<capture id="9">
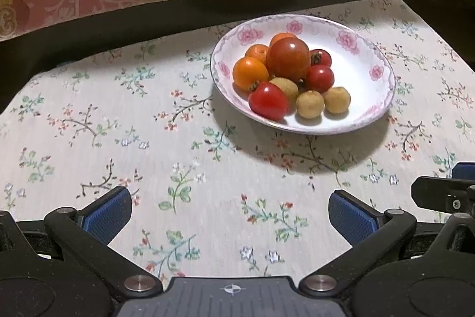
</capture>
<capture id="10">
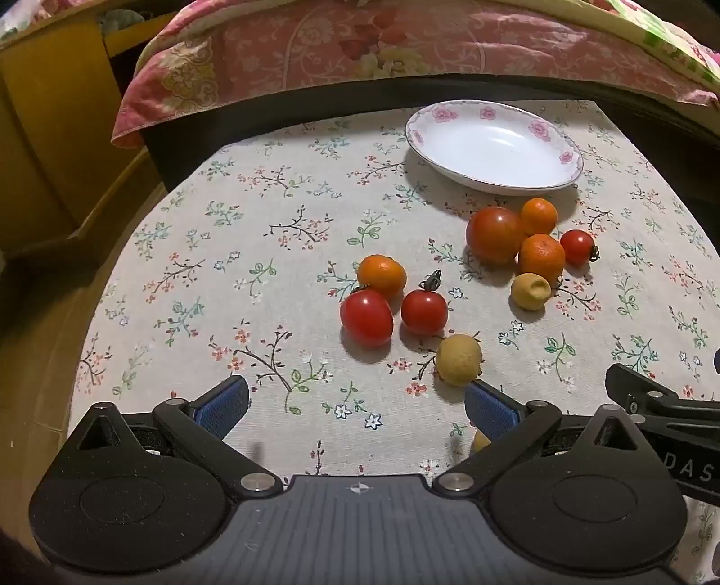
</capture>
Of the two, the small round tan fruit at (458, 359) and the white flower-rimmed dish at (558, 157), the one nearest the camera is the small round tan fruit.
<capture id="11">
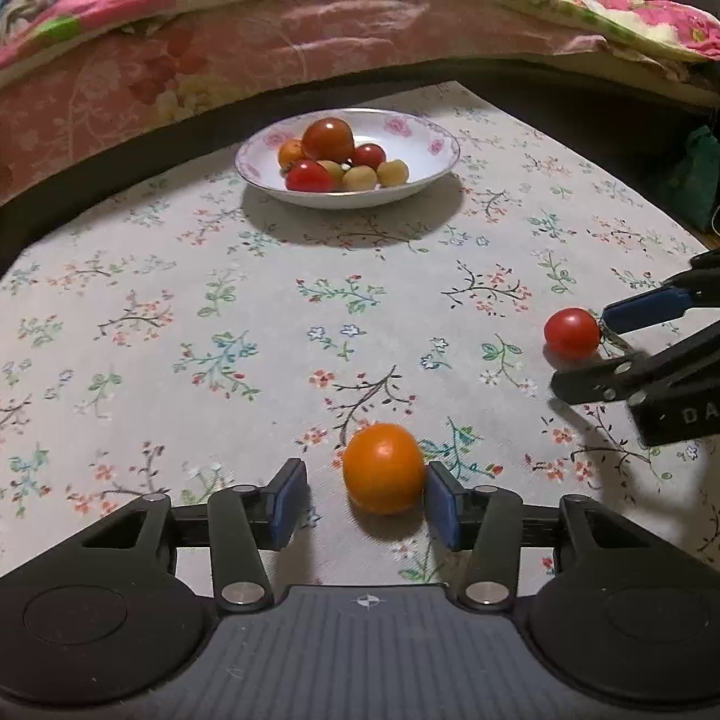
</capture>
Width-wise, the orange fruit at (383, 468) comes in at 3 cm.
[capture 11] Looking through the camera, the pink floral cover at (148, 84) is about 27 cm away.
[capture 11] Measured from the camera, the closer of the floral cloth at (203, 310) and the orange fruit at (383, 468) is the orange fruit.
